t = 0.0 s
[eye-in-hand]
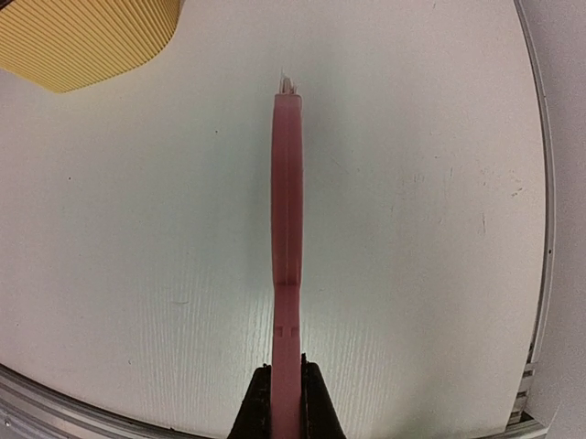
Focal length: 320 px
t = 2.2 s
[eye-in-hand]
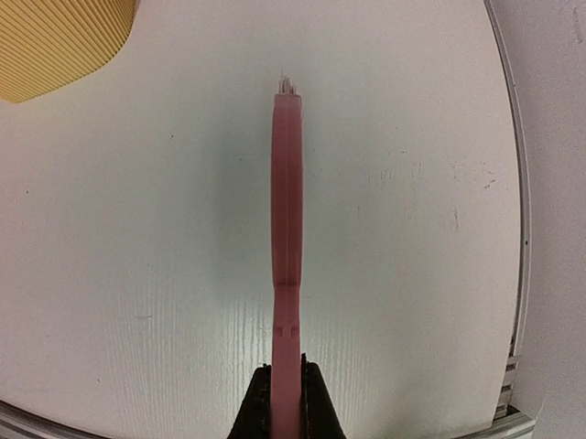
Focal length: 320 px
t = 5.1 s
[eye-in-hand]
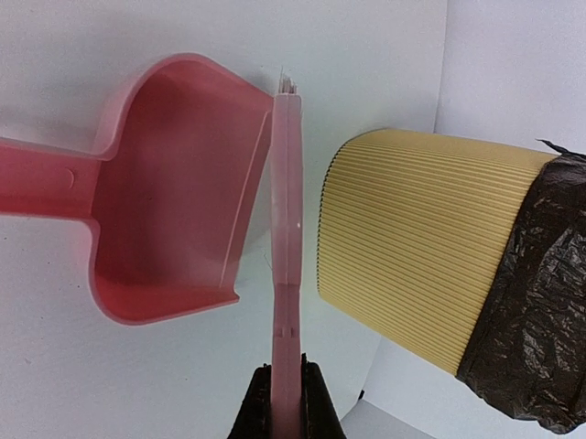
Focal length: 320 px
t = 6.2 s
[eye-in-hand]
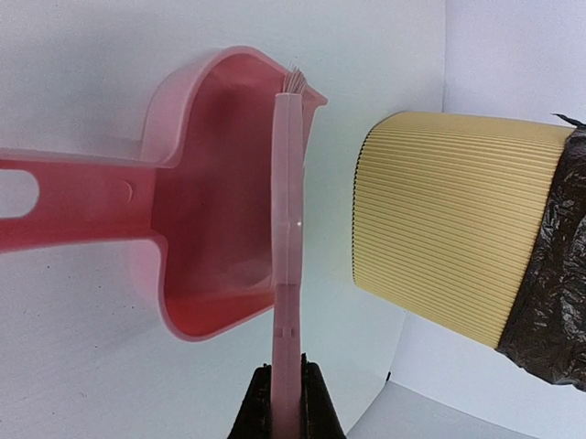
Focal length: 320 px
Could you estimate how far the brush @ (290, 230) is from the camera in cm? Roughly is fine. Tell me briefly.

About 10 centimetres.

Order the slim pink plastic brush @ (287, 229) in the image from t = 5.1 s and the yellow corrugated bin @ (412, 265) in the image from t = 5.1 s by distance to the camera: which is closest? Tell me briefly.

The slim pink plastic brush, it seems.

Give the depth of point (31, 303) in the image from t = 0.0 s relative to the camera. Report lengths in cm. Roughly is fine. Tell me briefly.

About 28 centimetres.

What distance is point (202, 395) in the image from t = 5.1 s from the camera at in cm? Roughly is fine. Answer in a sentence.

It's roughly 24 centimetres from the lens.

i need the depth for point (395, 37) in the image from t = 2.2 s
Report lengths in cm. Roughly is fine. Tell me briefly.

About 28 centimetres from the camera.

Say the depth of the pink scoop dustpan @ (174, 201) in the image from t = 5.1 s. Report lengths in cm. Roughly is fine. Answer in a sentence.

It's about 17 centimetres away.

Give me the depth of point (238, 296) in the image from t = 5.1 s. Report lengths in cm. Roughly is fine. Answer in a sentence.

I'd estimate 23 centimetres.

